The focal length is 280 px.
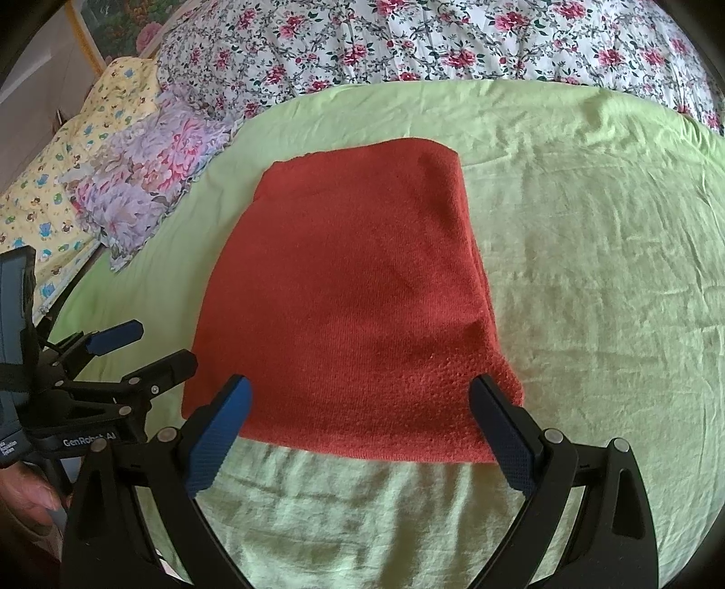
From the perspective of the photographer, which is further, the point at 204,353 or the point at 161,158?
the point at 161,158

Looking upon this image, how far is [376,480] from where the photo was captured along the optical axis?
144 mm

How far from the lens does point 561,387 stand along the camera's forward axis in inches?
5.15

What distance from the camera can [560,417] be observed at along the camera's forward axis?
121mm

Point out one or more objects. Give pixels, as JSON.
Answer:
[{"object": "yellow patterned pillow", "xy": [36, 205]}]

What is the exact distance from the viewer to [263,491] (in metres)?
0.153

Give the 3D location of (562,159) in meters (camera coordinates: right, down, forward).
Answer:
(0.226, -0.156, 0.223)

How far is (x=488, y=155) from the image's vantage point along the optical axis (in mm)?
263

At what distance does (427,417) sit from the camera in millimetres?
132

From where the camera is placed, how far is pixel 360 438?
0.449 feet

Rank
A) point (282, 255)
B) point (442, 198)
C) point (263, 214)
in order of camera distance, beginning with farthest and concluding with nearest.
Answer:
point (263, 214) → point (282, 255) → point (442, 198)

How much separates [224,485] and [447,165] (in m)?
0.314

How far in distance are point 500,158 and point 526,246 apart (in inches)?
5.14

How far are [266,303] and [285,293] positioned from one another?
1.7 centimetres

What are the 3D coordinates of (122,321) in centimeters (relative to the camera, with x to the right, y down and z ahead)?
(-38.2, 3.5, 32.7)

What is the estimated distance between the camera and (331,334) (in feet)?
0.556

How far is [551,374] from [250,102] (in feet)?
2.189
